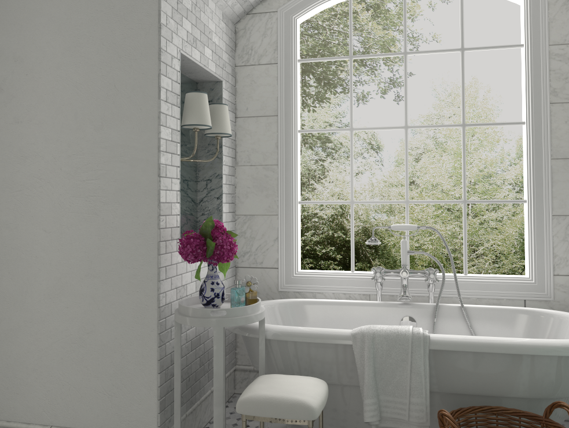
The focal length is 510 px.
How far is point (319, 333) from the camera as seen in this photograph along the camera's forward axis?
259 centimetres

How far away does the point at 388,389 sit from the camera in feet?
8.07

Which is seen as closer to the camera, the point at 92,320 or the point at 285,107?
the point at 92,320

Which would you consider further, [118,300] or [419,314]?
[419,314]

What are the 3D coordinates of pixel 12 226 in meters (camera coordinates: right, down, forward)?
(-1.51, 0.07, 2.85)

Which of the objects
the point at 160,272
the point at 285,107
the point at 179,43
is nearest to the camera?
the point at 160,272

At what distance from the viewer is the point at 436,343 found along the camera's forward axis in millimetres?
2445

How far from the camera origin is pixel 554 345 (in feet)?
7.71

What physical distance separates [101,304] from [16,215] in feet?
2.32

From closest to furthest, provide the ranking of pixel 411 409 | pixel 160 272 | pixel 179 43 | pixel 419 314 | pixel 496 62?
pixel 411 409
pixel 160 272
pixel 179 43
pixel 419 314
pixel 496 62

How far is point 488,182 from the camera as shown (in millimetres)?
8200

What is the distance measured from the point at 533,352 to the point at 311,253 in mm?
6560

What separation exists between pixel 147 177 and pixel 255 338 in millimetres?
1027

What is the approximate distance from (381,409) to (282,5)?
279cm

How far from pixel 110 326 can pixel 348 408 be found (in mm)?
1312

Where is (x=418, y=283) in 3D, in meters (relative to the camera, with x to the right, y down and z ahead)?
(0.92, 0.48, 3.53)

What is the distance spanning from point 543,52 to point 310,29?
6032 millimetres

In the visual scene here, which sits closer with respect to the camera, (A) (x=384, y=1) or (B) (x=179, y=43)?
(B) (x=179, y=43)

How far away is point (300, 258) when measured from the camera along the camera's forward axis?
150 inches

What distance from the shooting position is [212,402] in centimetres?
341

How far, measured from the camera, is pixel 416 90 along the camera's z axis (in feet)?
27.6

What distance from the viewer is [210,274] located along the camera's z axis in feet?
8.53

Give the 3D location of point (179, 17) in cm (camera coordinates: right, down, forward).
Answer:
(-59, -110, 284)
